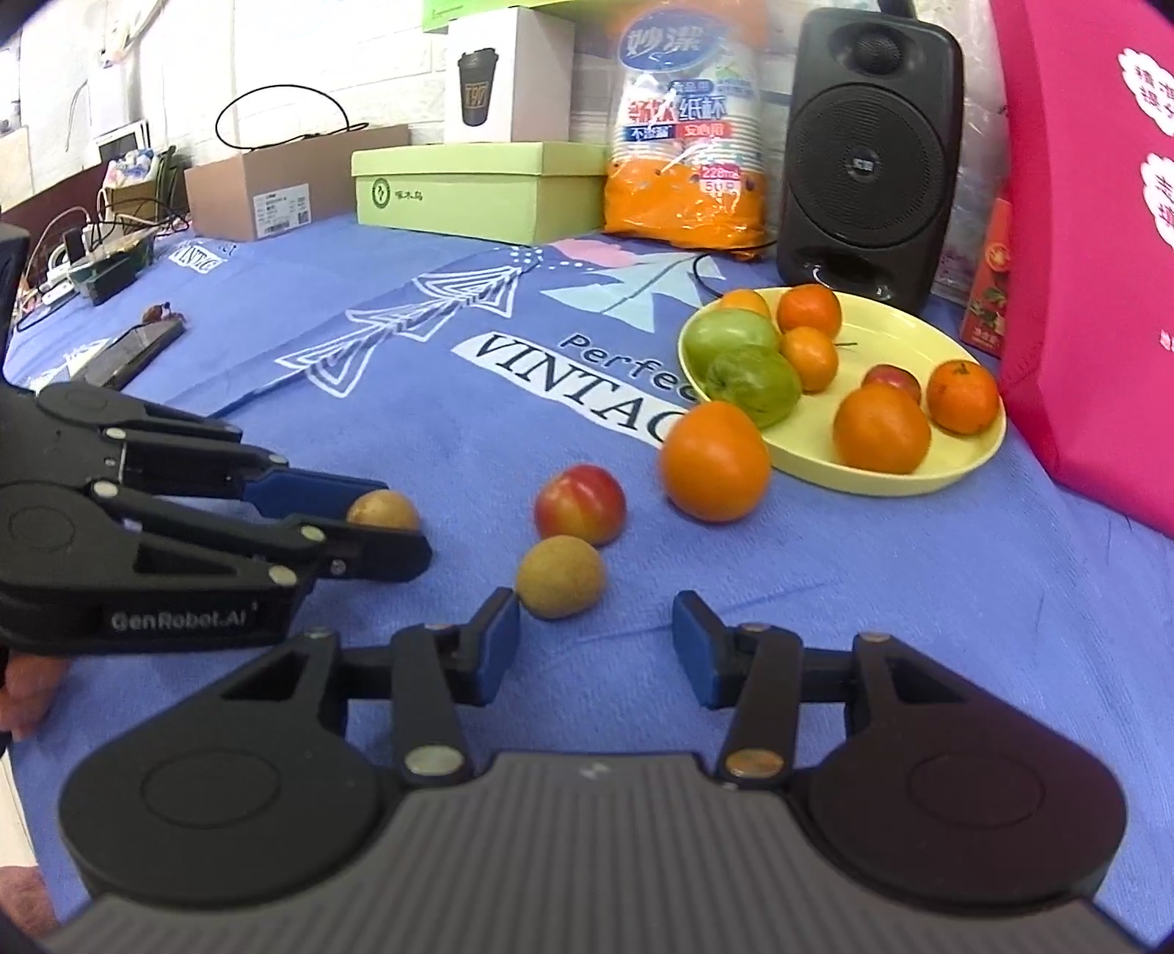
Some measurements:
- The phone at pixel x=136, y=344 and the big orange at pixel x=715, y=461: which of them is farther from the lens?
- It would be the phone.
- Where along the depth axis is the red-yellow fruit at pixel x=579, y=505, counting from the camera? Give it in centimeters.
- Close to 18 cm.
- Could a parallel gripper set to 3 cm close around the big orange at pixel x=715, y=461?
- no
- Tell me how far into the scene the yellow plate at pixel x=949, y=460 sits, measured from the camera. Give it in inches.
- It's 9 in away.
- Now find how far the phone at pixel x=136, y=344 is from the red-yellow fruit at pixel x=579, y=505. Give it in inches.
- About 16 in.
